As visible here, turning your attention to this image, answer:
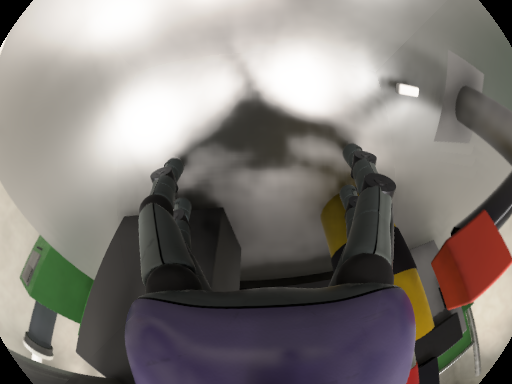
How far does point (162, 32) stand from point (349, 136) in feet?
0.492

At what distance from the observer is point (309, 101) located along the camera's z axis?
0.335 ft

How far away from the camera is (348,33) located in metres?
0.068

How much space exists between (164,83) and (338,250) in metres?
0.179

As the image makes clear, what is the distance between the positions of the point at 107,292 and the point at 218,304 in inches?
6.39

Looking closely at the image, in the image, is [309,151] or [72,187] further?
[72,187]

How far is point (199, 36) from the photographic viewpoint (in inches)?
2.87

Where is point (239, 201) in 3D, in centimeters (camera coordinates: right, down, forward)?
(-1.5, 0.9, 16.3)

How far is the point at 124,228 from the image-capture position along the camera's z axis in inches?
6.46

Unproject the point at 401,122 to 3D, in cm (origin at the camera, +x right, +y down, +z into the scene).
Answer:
(12.0, -5.8, 10.4)

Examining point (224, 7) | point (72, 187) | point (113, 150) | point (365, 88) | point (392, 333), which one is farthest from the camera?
point (72, 187)

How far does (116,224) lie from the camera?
7.73 inches

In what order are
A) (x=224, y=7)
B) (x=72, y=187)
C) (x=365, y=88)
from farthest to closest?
1. (x=72, y=187)
2. (x=365, y=88)
3. (x=224, y=7)

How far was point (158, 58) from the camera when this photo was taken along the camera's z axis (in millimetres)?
79

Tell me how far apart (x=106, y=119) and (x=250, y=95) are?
12.1 cm

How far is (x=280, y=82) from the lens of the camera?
0.095 meters

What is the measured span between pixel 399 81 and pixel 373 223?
0.389 ft

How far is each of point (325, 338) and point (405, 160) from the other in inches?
7.07

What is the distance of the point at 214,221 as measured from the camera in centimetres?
15.4

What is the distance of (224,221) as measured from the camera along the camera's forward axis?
0.163 meters

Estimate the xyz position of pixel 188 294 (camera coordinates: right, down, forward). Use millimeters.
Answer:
(-17, 25, 37)

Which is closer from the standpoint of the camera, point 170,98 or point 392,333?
point 392,333
